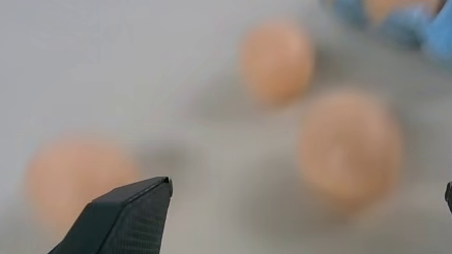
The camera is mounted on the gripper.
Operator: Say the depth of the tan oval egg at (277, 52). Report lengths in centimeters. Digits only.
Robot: 20.5
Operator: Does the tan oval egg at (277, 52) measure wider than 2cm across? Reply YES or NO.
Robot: YES
